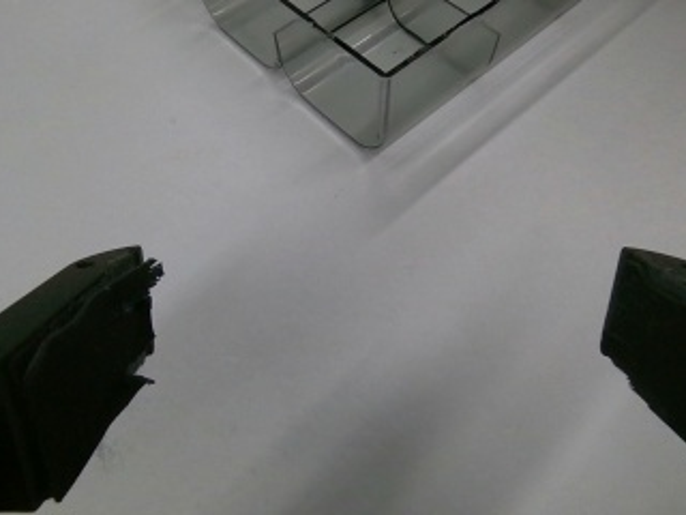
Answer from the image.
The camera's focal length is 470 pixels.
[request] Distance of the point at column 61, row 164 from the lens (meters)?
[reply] 0.189 meters
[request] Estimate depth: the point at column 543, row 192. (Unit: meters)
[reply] 0.176 meters
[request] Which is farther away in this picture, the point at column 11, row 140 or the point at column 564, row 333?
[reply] the point at column 11, row 140
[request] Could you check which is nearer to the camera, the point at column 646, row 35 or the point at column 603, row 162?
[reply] the point at column 603, row 162
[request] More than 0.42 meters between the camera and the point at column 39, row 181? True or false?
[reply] false
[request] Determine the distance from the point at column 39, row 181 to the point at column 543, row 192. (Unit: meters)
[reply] 0.198 meters
